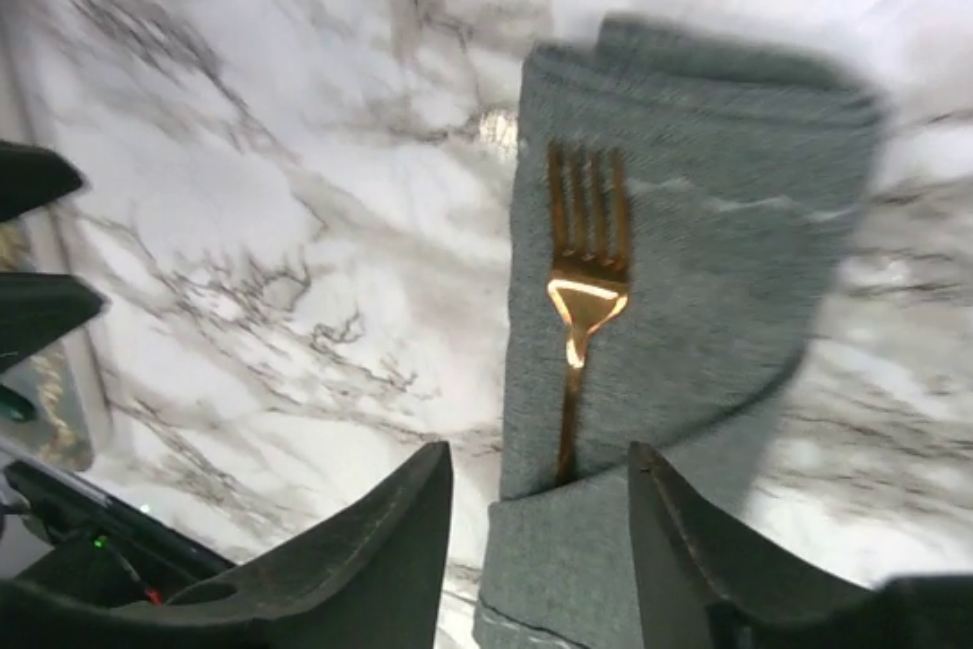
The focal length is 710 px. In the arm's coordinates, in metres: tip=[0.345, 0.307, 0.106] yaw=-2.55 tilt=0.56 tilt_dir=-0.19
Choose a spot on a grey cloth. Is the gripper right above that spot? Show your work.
Grey cloth: pixel (748, 144)
Going straight down, the gripper lands at: (636, 338)
Gap right in the picture ≈ 0.027 m
Gap up in the picture ≈ 0.058 m
Picture right, in the arm's axes = (cos(yaw), sin(yaw)) = (cos(-2.55), sin(-2.55)) = (-0.830, -0.558)
Picture up, in the arm's axes = (-sin(yaw), cos(yaw)) = (0.558, -0.830)
Move = gap right × picture right + gap up × picture up = 0.027 × (-0.830, -0.558) + 0.058 × (0.558, -0.830) = (0.010, -0.063) m
Goal = tip + move = (0.345, 0.307) + (0.010, -0.063) = (0.355, 0.244) m
Length of the move = √(0.010² + (-0.063)²) = 0.064 m
Lined up (within 0.02 m)? 0.064 ≥ 0.02, so no
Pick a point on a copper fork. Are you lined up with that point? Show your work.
Copper fork: pixel (588, 282)
Going straight down, the gripper lands at: (636, 338)
Gap right in the picture ≈ -0.015 m
Gap up in the picture ≈ 0.015 m
Picture right, in the arm's axes = (cos(yaw), sin(yaw)) = (cos(-2.55), sin(-2.55)) = (-0.830, -0.558)
Picture up, in the arm's axes = (-sin(yaw), cos(yaw)) = (0.558, -0.830)
Move = gap right × picture right + gap up × picture up = -0.015 × (-0.830, -0.558) + 0.015 × (0.558, -0.830) = (0.021, -0.004) m
Goal = tip + move = (0.345, 0.307) + (0.021, -0.004) = (0.366, 0.303) m
Length of the move = √(0.021² + (-0.004)²) = 0.021 m
Lined up (within 0.02 m)? 0.021 ≥ 0.02, so no
